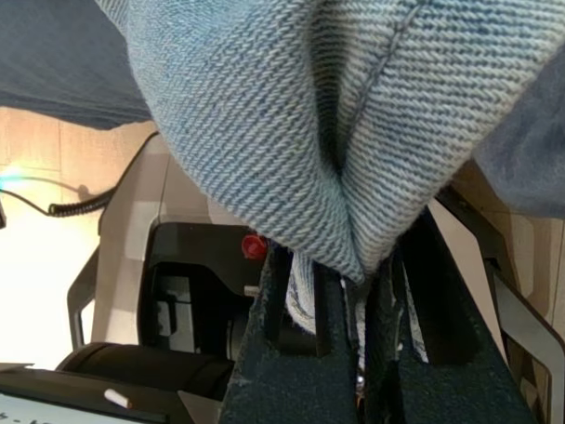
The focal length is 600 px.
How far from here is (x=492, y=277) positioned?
56.6cm

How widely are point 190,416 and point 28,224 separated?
2.872 ft

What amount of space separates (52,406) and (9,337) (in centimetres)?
95.4

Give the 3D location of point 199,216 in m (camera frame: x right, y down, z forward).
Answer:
(-0.092, 0.004, 0.669)

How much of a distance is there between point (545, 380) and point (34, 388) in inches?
18.06

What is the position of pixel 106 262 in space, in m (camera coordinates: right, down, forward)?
(-0.215, 0.062, 0.743)

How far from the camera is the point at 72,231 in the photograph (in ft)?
3.538

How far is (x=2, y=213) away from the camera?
45.27 inches

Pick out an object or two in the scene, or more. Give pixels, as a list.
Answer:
- garment [294, 45]

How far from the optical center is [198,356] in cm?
48.9

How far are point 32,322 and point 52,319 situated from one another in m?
0.056

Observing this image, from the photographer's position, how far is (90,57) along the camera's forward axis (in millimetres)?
306

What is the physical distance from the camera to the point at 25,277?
116.5 cm

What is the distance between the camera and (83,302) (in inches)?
31.27

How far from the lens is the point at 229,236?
659 millimetres
